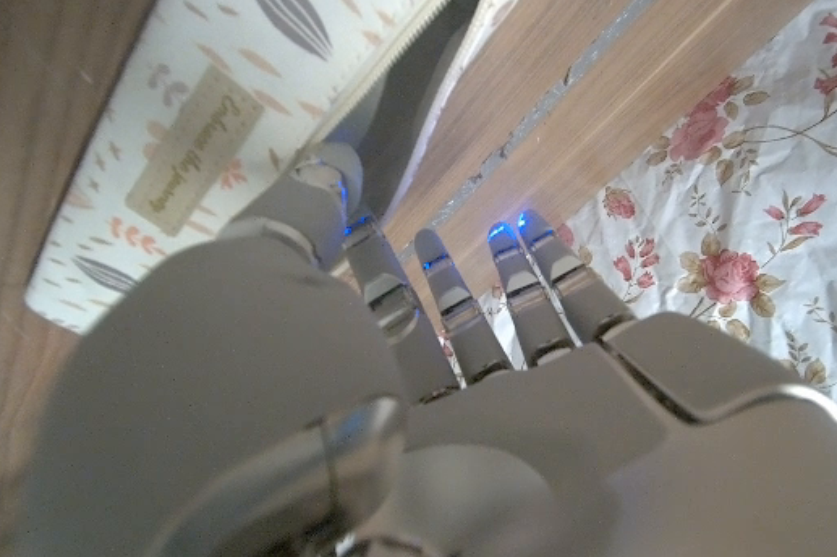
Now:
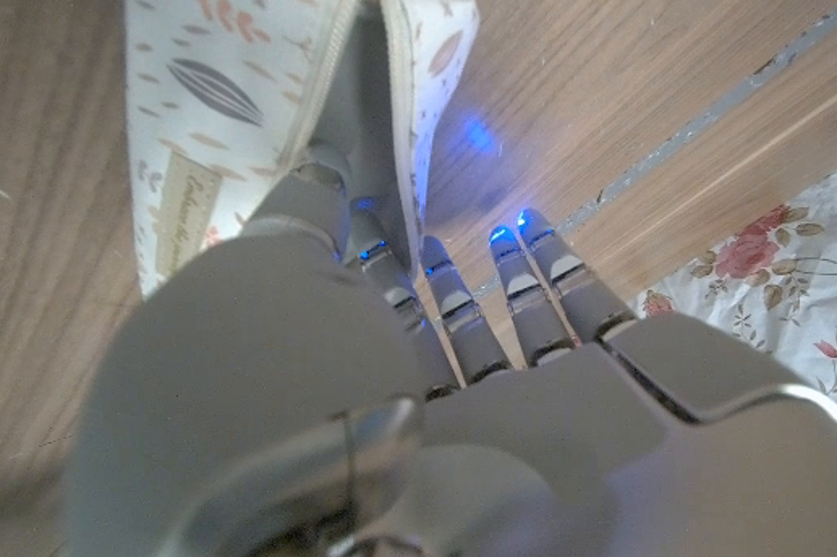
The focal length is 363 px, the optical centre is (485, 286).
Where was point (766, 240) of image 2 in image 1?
[716, 116]
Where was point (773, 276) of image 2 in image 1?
[724, 151]
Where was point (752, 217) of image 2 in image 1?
[701, 94]
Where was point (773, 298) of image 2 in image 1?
[725, 173]
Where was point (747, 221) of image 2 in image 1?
[697, 98]
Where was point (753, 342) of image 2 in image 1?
[709, 219]
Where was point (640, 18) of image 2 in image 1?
out of view
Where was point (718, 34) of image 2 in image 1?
out of view
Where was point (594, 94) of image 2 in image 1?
out of view
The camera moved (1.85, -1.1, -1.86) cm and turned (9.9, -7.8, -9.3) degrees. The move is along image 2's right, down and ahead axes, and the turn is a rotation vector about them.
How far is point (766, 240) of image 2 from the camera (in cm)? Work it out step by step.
Match in image 1: (716, 116)
Lens distortion: small, but non-square pixels can throw off triangulation
Depth by eye ≈ 40.2 cm
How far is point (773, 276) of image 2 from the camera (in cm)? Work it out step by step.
Match in image 1: (724, 151)
Lens distortion: small, but non-square pixels can throw off triangulation
Depth by eye ≈ 38.8 cm
